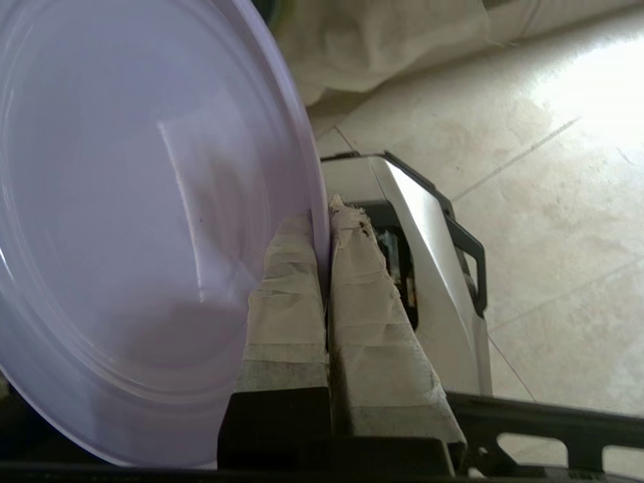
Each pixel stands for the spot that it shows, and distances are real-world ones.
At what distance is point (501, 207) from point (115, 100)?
1.02 m

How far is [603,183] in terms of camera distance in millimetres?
975

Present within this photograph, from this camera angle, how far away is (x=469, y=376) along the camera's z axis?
0.92 metres

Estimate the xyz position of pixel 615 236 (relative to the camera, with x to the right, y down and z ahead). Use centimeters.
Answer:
(63.9, -1.1, 99.3)

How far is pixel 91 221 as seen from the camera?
0.18 meters

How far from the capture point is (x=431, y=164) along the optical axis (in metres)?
1.08

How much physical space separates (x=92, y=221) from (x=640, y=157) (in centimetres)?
108.7

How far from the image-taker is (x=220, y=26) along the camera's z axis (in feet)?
0.43

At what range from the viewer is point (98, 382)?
187 mm

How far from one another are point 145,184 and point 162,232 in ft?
0.07

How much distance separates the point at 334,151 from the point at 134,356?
3.272ft

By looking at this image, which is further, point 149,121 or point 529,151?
point 529,151

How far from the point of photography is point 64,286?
189mm

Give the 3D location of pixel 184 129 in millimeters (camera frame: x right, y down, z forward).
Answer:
(-52, -42, 159)

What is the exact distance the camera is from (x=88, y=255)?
187 mm

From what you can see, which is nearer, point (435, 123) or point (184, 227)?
point (184, 227)

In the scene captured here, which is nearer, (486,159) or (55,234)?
(55,234)

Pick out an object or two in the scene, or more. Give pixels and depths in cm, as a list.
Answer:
- tiled floor [592, 202]: 99.0 cm
